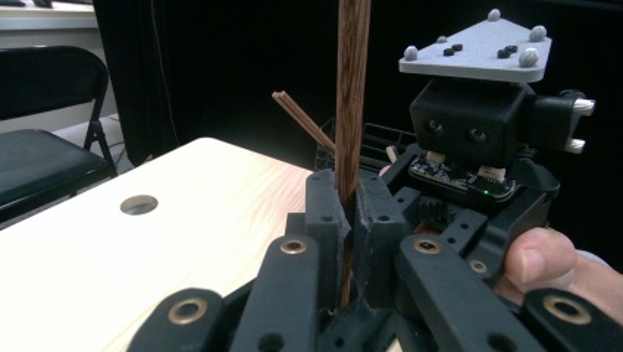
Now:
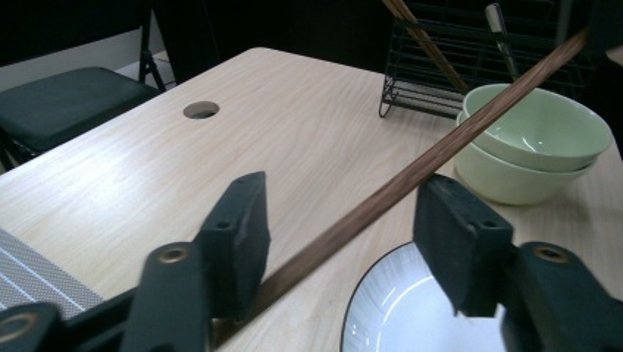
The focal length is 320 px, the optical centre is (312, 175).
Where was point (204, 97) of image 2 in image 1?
[145, 190]
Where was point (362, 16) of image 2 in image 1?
[309, 105]
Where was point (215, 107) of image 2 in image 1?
[153, 201]
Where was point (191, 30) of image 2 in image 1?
[147, 99]
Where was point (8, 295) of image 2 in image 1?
out of view
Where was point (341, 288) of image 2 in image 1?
out of view
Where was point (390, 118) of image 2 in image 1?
hidden
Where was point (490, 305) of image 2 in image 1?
on the gripper
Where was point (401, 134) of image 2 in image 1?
hidden
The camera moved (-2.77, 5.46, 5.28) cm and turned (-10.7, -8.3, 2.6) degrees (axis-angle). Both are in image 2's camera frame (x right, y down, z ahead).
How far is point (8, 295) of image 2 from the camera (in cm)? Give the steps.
Same point in image 1: out of view, so can't triangulate
Estimated depth ≈ 23.7 cm
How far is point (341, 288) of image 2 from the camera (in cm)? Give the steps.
Same point in image 1: out of view, so can't triangulate
Estimated depth ≈ 24.9 cm
